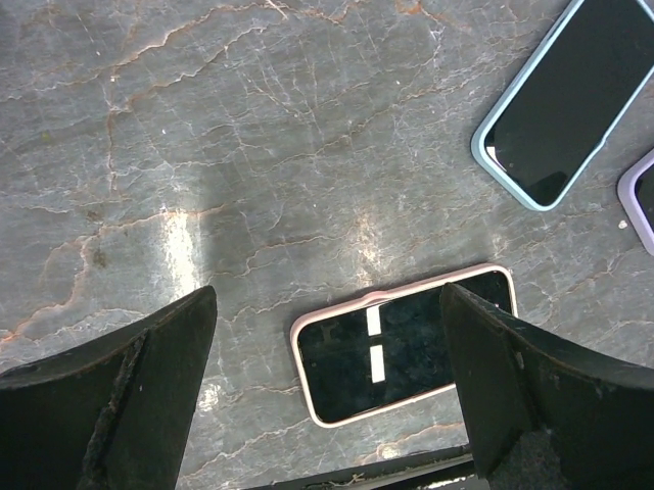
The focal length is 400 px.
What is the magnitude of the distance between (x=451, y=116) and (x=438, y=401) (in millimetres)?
194

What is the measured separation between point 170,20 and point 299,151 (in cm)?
9.9

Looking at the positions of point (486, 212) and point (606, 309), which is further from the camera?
point (606, 309)

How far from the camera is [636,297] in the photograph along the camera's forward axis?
30.3 cm

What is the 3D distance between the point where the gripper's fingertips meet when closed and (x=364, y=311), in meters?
0.104

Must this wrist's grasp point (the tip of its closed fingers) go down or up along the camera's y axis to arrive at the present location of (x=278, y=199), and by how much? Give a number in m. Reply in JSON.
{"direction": "up", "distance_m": 0.047}

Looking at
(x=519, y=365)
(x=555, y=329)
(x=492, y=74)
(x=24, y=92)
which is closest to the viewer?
(x=519, y=365)

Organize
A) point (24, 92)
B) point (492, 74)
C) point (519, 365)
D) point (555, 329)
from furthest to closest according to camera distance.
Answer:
1. point (555, 329)
2. point (492, 74)
3. point (24, 92)
4. point (519, 365)

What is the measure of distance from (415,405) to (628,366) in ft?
0.708

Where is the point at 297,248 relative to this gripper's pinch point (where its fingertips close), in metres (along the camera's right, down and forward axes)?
(-0.020, -0.017, 0.098)

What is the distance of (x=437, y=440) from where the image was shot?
28.3 cm

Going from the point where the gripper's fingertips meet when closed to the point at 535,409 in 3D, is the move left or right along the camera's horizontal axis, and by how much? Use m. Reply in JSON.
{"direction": "right", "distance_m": 0.043}

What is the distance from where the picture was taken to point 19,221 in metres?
0.215

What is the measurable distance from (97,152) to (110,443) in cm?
18.6

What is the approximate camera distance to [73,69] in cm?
21.2

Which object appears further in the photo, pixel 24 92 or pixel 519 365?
pixel 24 92

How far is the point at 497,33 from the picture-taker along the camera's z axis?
0.256m

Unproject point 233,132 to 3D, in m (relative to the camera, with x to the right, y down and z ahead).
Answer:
(-0.057, -0.066, 0.232)

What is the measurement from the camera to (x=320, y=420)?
251 mm

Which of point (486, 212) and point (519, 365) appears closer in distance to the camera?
point (519, 365)

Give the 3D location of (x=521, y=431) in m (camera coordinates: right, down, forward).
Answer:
(0.041, 0.041, 0.087)

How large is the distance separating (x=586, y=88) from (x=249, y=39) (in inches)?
8.55

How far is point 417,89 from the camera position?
25.0 cm

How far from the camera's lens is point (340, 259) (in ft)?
0.831

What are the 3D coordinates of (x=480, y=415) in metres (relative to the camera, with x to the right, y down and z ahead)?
(0.042, 0.048, 0.112)

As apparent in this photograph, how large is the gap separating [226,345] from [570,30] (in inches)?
11.61

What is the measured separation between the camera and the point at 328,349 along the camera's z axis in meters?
0.247
